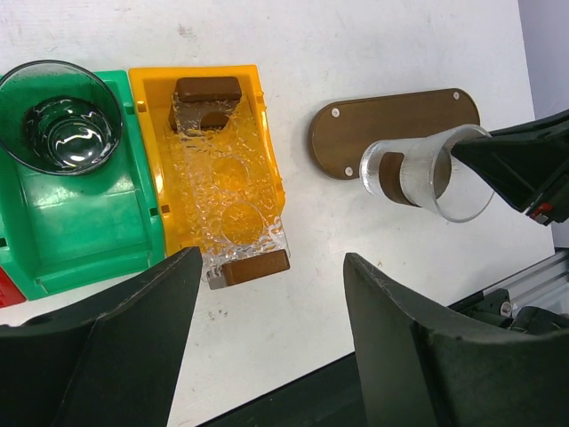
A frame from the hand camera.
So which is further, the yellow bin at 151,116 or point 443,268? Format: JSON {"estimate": "point 443,268"}
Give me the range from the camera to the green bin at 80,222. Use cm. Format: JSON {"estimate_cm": 34.7}
